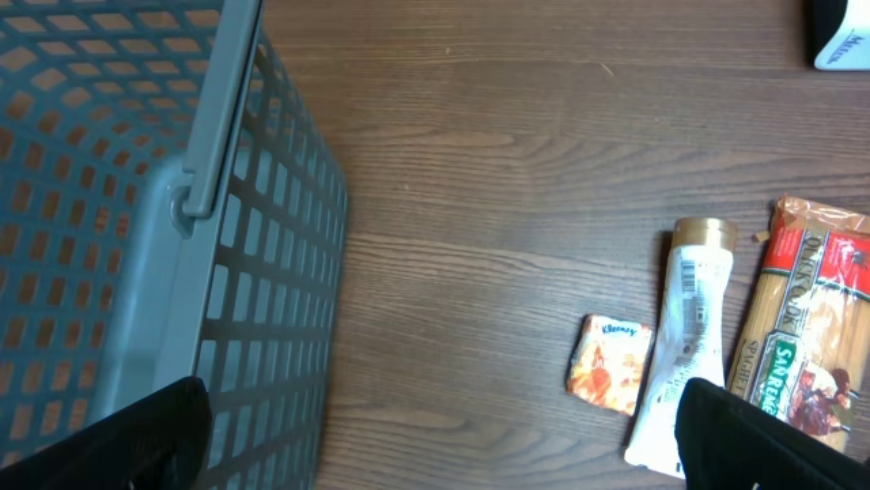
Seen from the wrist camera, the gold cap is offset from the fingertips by 0.227 m right.
